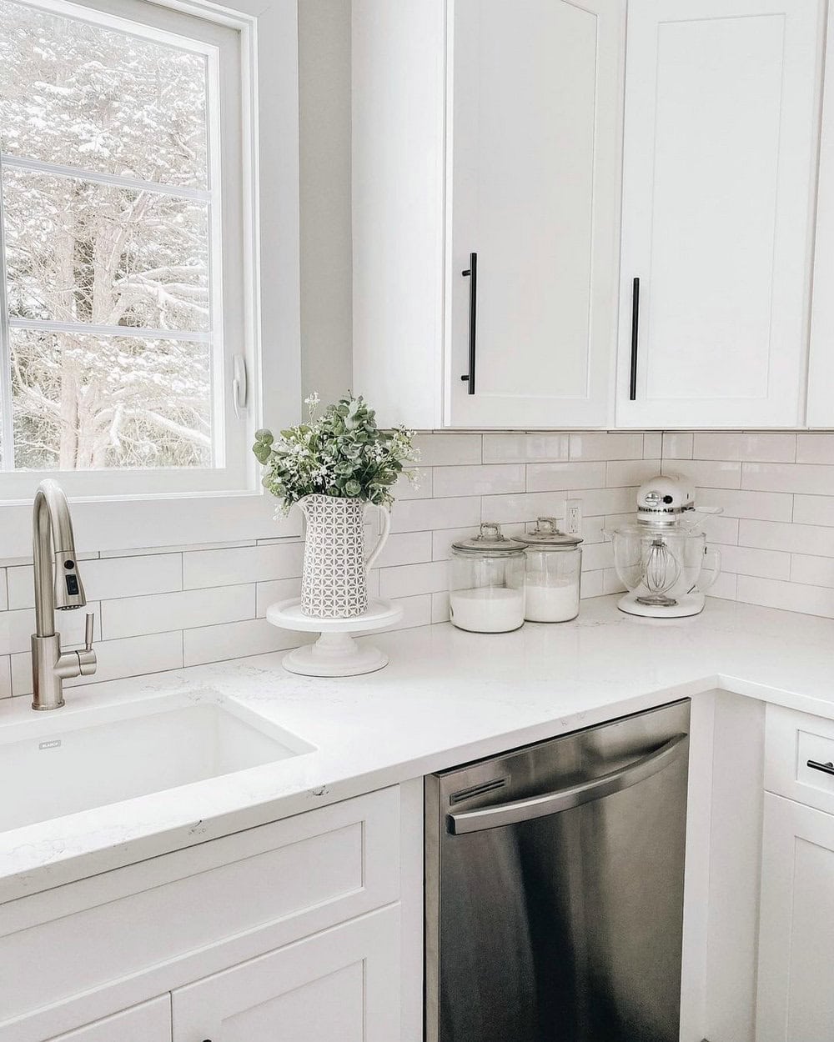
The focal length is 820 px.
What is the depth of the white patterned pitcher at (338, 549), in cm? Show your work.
Endpoints: (344, 498), (344, 619)
Real size ≈ 22.4 cm
Size in the image = 619 − 498 = 121 px
Distance from the camera = focal length × real size ÷ size in the image = 820 × 22.4 ÷ 121 = 151.8 cm
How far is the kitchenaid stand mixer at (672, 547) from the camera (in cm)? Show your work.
Endpoints: (664, 475), (664, 619)
Real size ≈ 36.9 cm
Size in the image = 619 − 475 = 144 px
Distance from the camera = focal length × real size ÷ size in the image = 820 × 36.9 ÷ 144 = 210.1 cm
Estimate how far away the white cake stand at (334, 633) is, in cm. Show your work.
Endpoints: (265, 615), (401, 618)
Real size ≈ 25.5 cm
Size in the image = √((401 − 265)² + (618 − 615)²) = 136 px
Distance from the camera = focal length × real size ÷ size in the image = 820 × 25.5 ÷ 136 = 153.8 cm
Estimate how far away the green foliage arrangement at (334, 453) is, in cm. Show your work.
Endpoints: (252, 451), (417, 451)
Real size ≈ 30.1 cm
Size in the image = 417 − 252 = 165 px
Distance from the camera = focal length × real size ÷ size in the image = 820 × 30.1 ÷ 165 = 149.6 cm
